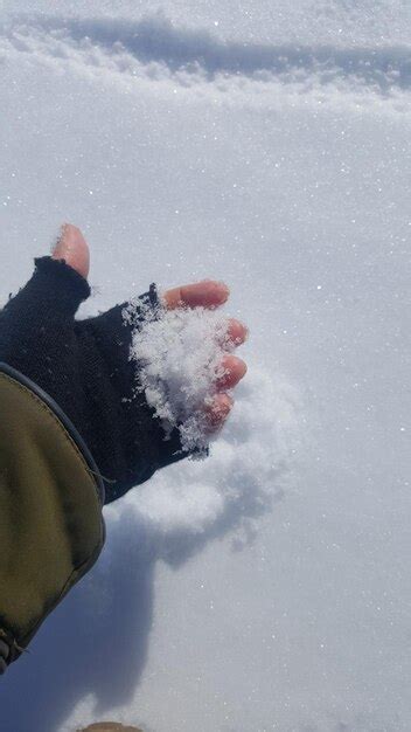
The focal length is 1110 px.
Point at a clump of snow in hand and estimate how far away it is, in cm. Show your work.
Location: (180, 366)
Edges: (169, 310), (197, 454)
Apparent size = sqrt((197 - 169)^2 + (454 - 310)^2) = 147 px
Actual size: about 9.0 cm
Distance = focal length * actual size / apparent size = 1110 * 9.0 / 147 = 68.0 cm
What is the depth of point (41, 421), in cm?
61.2
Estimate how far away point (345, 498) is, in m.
0.744
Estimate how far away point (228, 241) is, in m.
0.808
